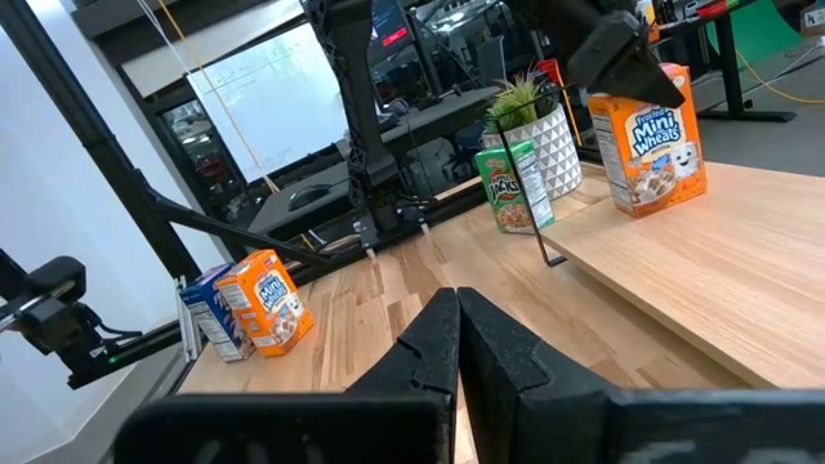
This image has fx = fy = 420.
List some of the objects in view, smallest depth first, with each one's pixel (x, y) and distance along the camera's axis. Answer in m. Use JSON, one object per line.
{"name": "light wooden board", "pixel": [736, 270], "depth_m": 0.289}
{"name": "blue cereal box", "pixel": [201, 297], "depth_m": 0.547}
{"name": "green snack box", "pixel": [508, 203], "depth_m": 0.587}
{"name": "light wooden board", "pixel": [359, 309], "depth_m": 0.587}
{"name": "white textured planter", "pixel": [552, 139], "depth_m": 0.626}
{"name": "green succulent plant", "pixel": [516, 106], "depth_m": 0.635}
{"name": "black computer mouse", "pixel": [307, 195], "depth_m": 1.176}
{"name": "whiteboard", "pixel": [282, 93], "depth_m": 2.769}

